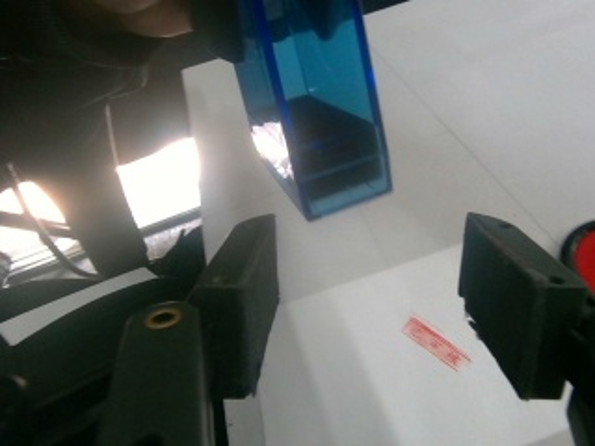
> Work out how far the small red imprint near (437, 341) is from the camera's viewpoint.
around 19.7 centimetres
> distance from the small red imprint near (437, 341) to the surface at (497, 181)?
around 12.1 centimetres
> How much distance lies between the surface at (359, 415) and the surface at (575, 86), point to point?
around 29.7 centimetres
> From the camera's point of view, which is nearer: the surface at (359, 415) or the surface at (501, 231)?
the surface at (501, 231)
> Of the two, the surface at (198, 348) and the surface at (566, 138), which one is farther back?
the surface at (566, 138)
